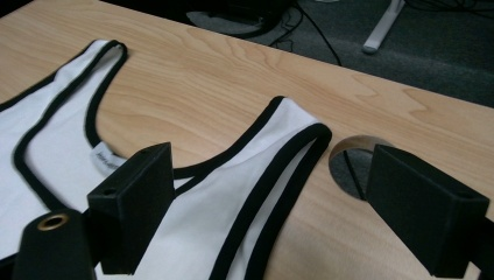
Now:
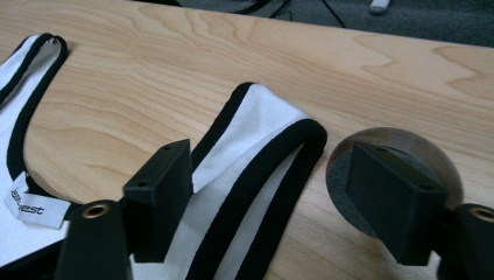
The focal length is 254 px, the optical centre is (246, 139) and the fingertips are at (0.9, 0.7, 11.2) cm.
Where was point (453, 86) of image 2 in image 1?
[412, 115]
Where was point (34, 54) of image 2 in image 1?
[102, 55]
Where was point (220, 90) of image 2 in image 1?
[256, 100]
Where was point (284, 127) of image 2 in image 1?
[305, 127]
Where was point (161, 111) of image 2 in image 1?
[210, 109]
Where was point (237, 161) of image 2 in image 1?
[270, 147]
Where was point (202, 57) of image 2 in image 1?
[240, 74]
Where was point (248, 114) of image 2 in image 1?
[281, 117]
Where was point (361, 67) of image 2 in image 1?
[355, 95]
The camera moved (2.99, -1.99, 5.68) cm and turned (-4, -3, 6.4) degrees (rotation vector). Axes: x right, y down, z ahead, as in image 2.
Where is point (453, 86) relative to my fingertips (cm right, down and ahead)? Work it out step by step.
Same point in image 1: (412, 115)
Lens distortion: small
Corrected for the turn = (412, 115) rotated by (4, 3, -6.4) degrees = (429, 76)
Disparity in x = 429 - 453 = -24 px
Pixels from centre = 429 - 246 = 183 px
Depth = (focal length * move right - pixels from centre * move ahead) / disparity = (254 * 2.99 - 183 * 5.68) / (-24) = (759.46 - 1039.44) / (-24) = -279.98 / (-24) = 11.7 cm
Right of the camera ~ 9.7 cm
Down from the camera ~ -2.5 cm
From the fingertips = (right, down, depth) - fingertips = (9.7, -2.5, 11.7) - (0.9, 0.7, 11.2) = (8.8, -3.2, 0.5) cm
Would closing now pinch that exact spot? no
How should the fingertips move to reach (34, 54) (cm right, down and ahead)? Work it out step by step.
Same point in image 1: (102, 55)
Lens distortion: small
Corrected for the turn = (102, 55) rotated by (4, 3, -6.4) degrees = (107, 54)
Disparity in x = 107 - 34 = 73 px
Pixels from centre = 107 - 246 = -139 px
Depth = (focal length * move right - pixels from centre * move ahead) / disparity = (254 * 2.99 - (-139) * 5.68) / 73 = (759.46 - (-789.52)) / 73 = 1548.98 / 73 = 21.2 cm
Right of the camera ~ -17.9 cm
Down from the camera ~ -7.2 cm
From the fingertips = (right, down, depth) - fingertips = (-17.9, -7.2, 21.2) - (0.9, 0.7, 11.2) = (-18.8, -7.9, 10.0) cm
Would closing now pinch that exact spot? no
